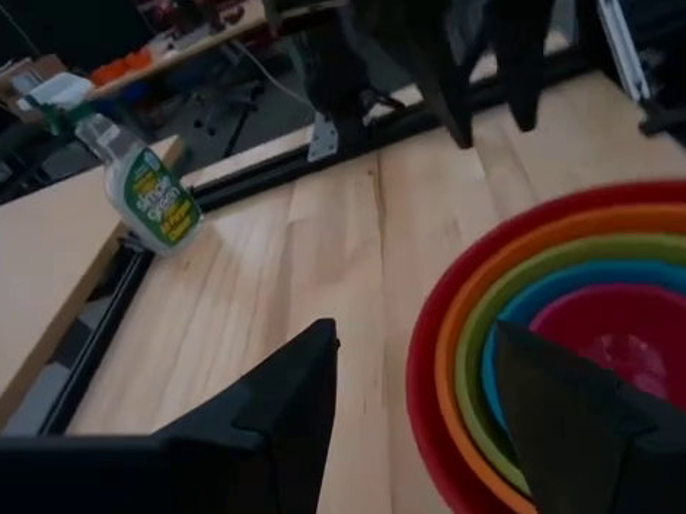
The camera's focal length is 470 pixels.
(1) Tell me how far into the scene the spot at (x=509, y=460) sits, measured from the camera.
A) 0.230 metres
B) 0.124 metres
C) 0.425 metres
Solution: A)
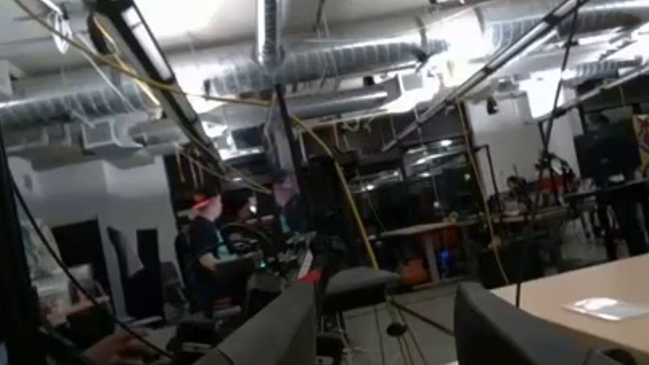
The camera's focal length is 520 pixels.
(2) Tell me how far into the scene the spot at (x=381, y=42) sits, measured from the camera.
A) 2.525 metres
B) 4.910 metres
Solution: B)
